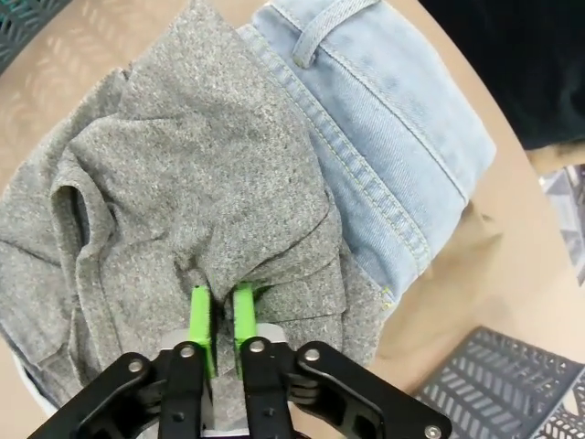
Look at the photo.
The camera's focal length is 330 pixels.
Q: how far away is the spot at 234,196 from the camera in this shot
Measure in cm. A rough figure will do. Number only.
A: 13
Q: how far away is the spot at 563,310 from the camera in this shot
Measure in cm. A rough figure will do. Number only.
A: 22
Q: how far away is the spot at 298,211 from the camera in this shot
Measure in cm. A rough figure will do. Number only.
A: 13
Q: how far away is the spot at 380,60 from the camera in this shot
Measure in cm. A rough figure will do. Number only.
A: 15
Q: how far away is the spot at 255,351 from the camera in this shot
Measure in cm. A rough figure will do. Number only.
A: 10
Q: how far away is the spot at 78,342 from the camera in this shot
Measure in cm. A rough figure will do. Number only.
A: 14
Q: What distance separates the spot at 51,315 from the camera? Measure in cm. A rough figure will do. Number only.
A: 14
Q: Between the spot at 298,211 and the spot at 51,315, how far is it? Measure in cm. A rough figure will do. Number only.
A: 15
